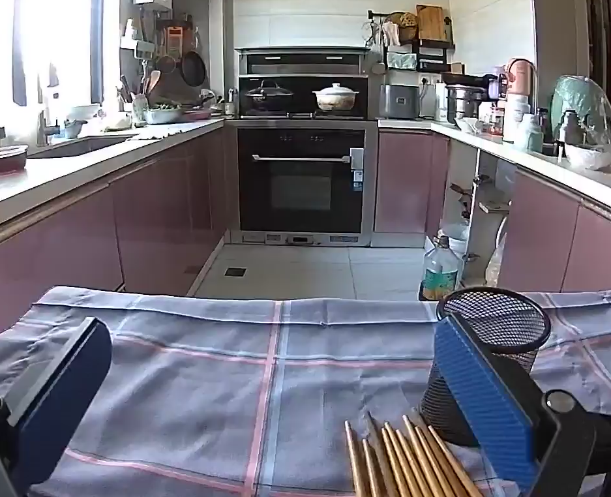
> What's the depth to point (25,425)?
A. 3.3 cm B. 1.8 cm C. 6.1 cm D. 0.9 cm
C
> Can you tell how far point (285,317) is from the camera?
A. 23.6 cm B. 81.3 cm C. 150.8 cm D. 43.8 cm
D
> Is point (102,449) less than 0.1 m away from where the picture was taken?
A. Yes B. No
B
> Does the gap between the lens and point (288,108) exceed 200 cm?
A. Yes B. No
A
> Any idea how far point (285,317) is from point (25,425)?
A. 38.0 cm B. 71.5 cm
A
